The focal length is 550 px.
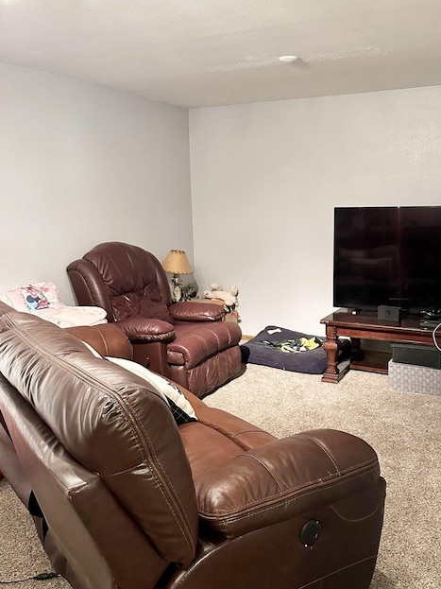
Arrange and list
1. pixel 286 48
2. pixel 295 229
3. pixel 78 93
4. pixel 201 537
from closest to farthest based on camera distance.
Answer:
pixel 201 537 < pixel 286 48 < pixel 78 93 < pixel 295 229

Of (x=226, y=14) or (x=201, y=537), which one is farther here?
(x=226, y=14)

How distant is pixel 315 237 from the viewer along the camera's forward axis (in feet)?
17.1

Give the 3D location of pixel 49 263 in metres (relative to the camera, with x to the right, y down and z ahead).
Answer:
(-1.28, -0.23, 4.22)

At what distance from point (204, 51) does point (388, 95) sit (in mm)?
1999

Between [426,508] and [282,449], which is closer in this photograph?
[282,449]

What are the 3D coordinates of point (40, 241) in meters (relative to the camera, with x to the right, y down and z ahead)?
(-1.31, -0.39, 4.12)

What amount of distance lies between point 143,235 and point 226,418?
2891mm

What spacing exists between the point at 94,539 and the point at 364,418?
8.92 feet

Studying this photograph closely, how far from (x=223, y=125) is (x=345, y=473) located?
14.7ft

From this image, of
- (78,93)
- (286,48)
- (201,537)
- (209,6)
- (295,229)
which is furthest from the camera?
(295,229)

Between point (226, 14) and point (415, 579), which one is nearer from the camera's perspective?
point (415, 579)

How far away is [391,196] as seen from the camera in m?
4.80

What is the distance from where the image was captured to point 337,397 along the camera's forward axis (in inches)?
160

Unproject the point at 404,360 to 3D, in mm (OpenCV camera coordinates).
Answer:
(1395, 500, 4138)

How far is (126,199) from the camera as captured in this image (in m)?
4.92

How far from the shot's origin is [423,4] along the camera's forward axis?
253 cm

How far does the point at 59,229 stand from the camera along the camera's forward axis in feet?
14.1

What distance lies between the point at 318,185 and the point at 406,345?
1.79 metres

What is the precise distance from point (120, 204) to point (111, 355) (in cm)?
179

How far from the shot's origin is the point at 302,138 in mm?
5133

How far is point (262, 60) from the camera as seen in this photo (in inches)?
143

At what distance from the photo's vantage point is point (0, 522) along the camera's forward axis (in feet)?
8.71
